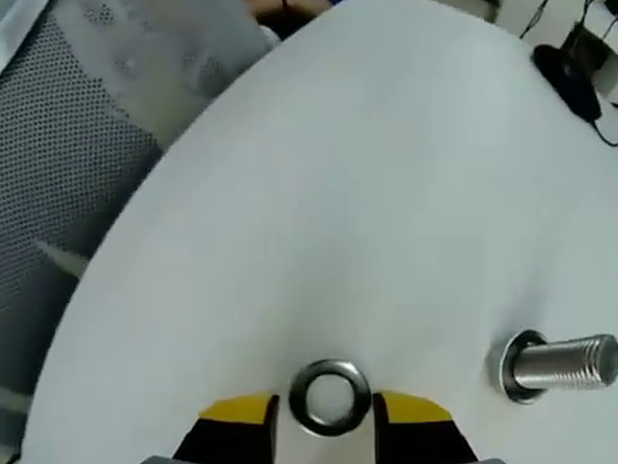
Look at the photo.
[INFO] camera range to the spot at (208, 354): 0.13 m.
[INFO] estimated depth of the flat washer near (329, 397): 0.12 m.
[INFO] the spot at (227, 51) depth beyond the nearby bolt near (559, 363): 0.14 m.
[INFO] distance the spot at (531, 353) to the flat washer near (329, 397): 0.09 m.
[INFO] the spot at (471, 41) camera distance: 0.24 m.
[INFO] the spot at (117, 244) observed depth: 0.15 m.
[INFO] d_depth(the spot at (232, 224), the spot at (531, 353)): 0.06 m.
